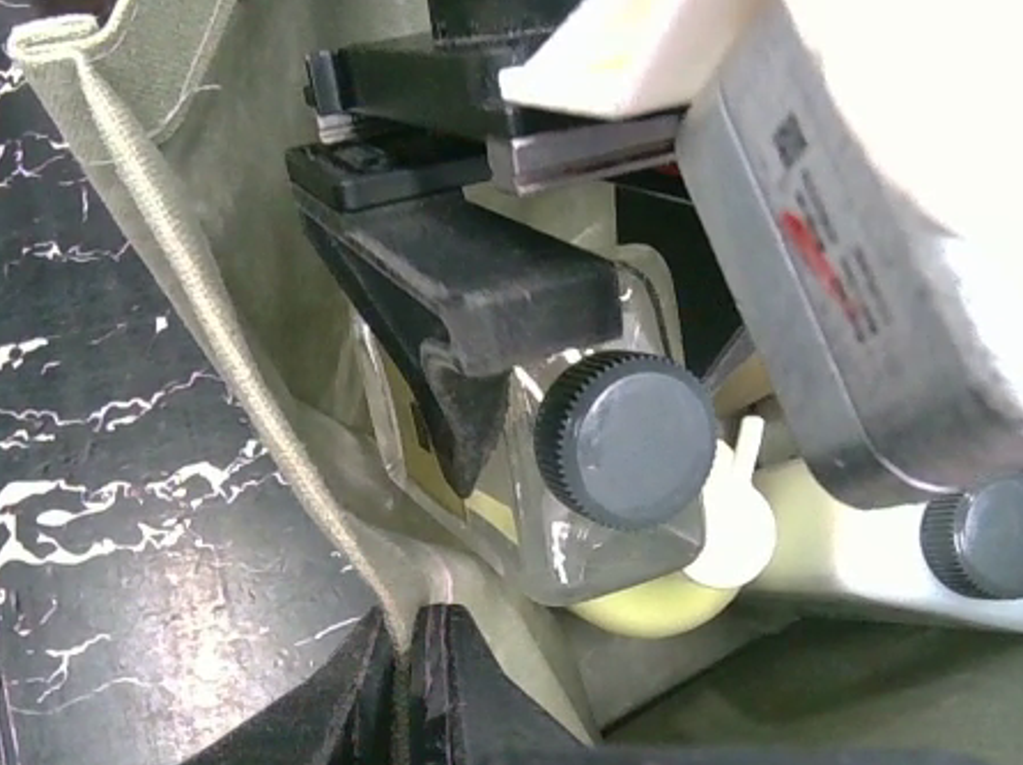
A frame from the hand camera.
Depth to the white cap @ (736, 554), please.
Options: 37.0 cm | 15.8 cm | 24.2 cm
24.2 cm
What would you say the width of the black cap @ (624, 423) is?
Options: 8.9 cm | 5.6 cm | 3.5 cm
3.5 cm
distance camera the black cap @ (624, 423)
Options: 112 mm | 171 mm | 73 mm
171 mm
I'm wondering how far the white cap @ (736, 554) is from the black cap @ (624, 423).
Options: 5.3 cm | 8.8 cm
8.8 cm
